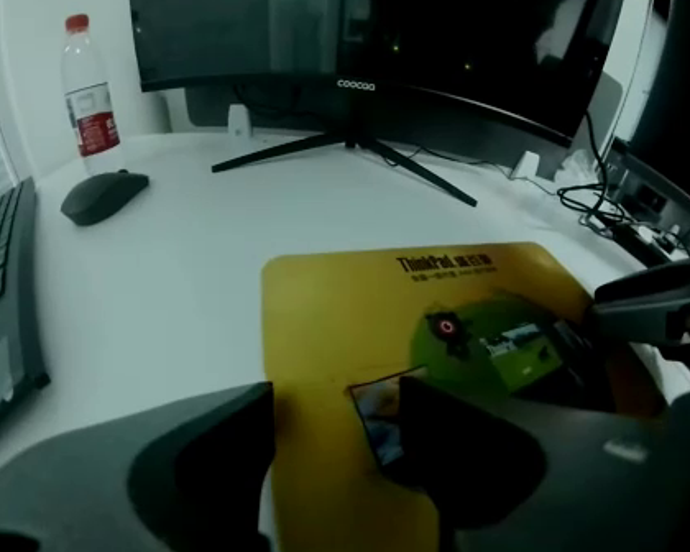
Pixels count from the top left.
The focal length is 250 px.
Of the two, pixel 533,239 and pixel 278,423, which one is farther back? pixel 533,239
Tell me which of pixel 273,355 and pixel 171,194 sits nearer to the lens. pixel 273,355
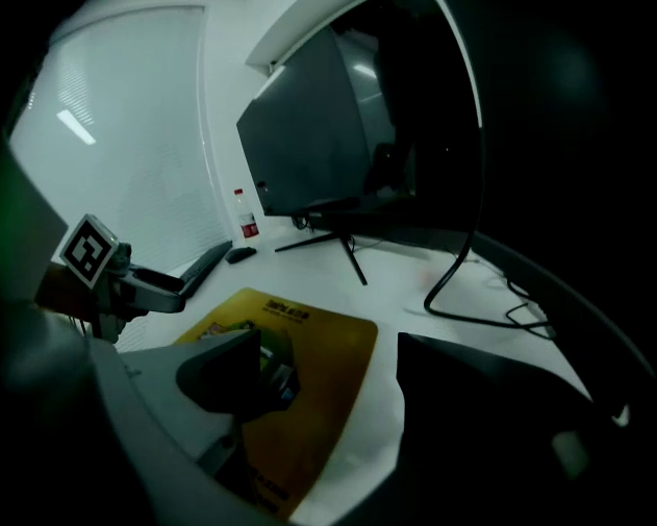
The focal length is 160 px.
Of the two, pixel 294,400 and pixel 329,267, which one is farther back? pixel 329,267
Tell me which of pixel 322,231 and pixel 298,146 sits nearer to the lens. pixel 298,146
